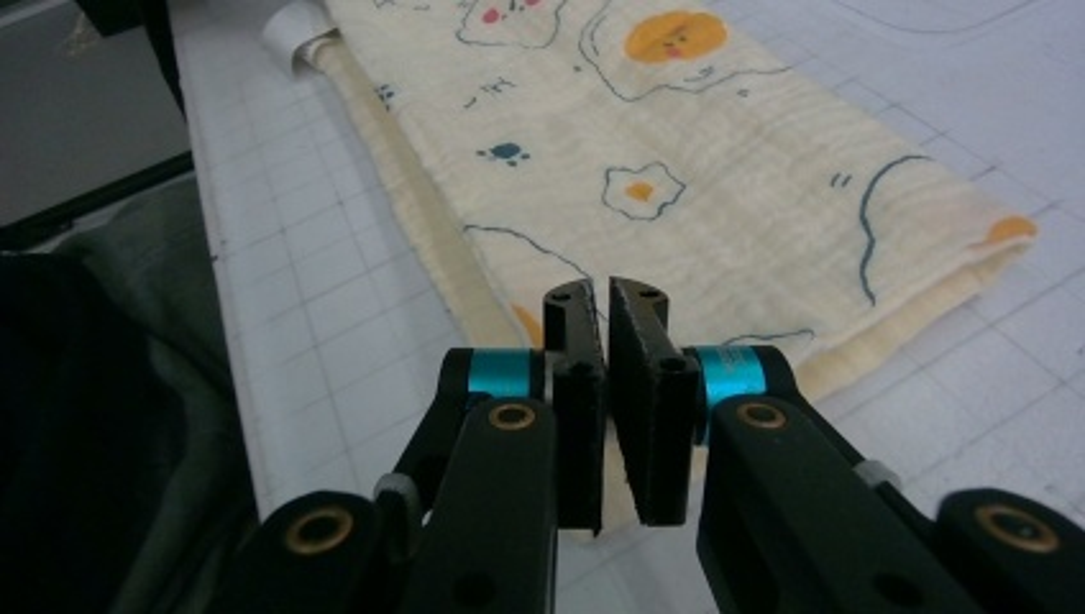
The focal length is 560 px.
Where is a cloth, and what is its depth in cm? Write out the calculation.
Position in the image: (605, 144)
Opposite edges: (367, 138), (1027, 243)
Size in the image = sqrt((1027 - 367)^2 + (243 - 138)^2) = 668 px
Actual size ≈ 22.6 cm
Distance = focal length * actual size / size in the image = 560 * 22.6 / 668 = 18.9 cm
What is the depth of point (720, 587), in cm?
7.0
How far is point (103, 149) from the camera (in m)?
1.43
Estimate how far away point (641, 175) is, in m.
0.19
